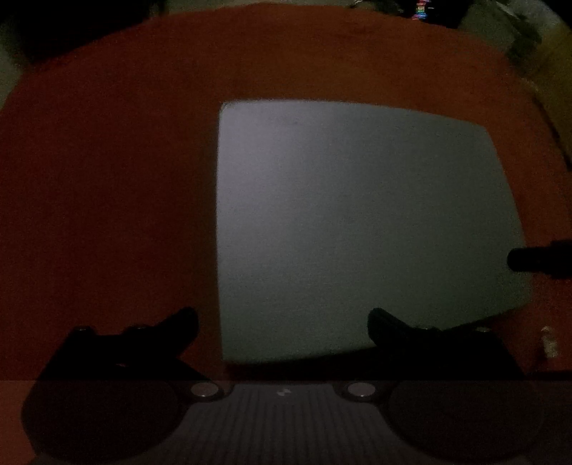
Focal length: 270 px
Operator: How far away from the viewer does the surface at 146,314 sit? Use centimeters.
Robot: About 28.7cm from the camera.
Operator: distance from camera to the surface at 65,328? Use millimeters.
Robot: Depth: 273mm.
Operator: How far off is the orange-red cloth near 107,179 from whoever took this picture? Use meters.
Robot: 0.330m, roughly.
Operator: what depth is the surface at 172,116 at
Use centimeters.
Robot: It's 35.9cm away.
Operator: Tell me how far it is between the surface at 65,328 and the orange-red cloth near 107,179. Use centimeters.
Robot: Looks like 23.1cm.
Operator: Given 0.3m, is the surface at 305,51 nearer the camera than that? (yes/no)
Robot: No
